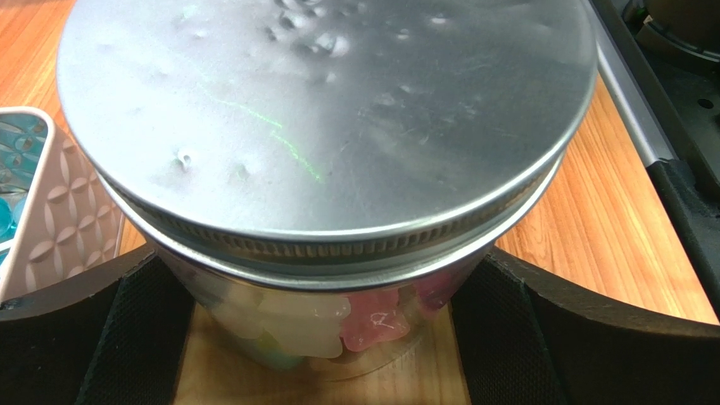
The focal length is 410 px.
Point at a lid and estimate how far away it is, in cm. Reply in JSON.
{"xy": [322, 91], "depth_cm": 5.8}
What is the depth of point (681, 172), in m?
0.166
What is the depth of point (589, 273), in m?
0.146
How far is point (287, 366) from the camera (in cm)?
11.1
